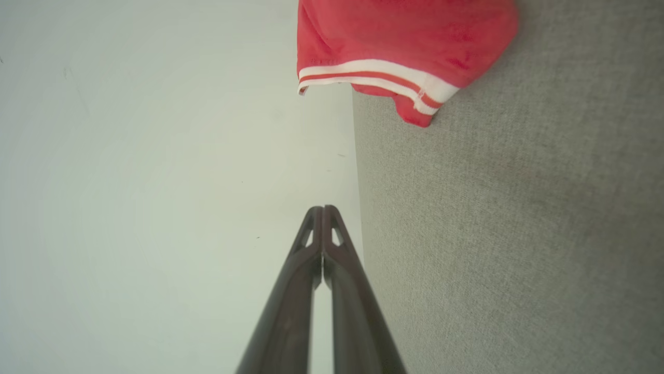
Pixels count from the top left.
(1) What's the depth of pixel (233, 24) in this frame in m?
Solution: Approximately 0.376 meters
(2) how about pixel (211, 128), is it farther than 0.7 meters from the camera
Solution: No
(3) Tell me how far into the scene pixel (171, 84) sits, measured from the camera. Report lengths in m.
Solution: Approximately 0.405 meters
